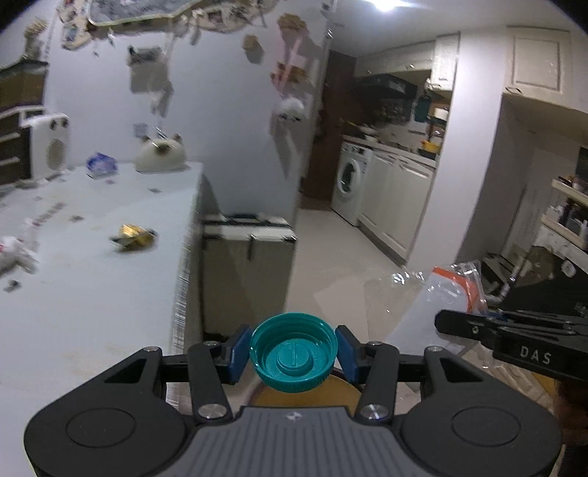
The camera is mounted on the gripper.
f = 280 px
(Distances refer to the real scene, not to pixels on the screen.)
> Tell me how far it is between pixel <503, 283> and pixel <374, 120>. Answer in a sentence.
The direct distance between pixel <503, 283> and pixel <374, 120> works out to 2.56 meters.
> Tell me how far it is between pixel <438, 388> and pixel <390, 262>. Answer in a sentence.
The direct distance between pixel <438, 388> and pixel <390, 262> works out to 2.27 meters.
> Tell me how far it is between pixel <303, 286> and pixel <454, 238>. Answer in a sentence.
The direct distance between pixel <303, 286> and pixel <454, 238> works out to 1.03 meters.
> For this image, determine the depth of pixel <303, 286>. Answer in a sentence.
Pixel <303, 286> lies at roughly 1.71 meters from the camera.
> What's the difference between how far pixel <454, 238> is and how far pixel <438, 388> is from the camera? Answer in a sentence.
The offset in depth of pixel <454, 238> relative to pixel <438, 388> is 1.46 meters.
> How far is pixel <503, 283> from where the picture was taken? Answer in a sentence.
The camera sees pixel <503, 283> at a depth of 1.37 meters.
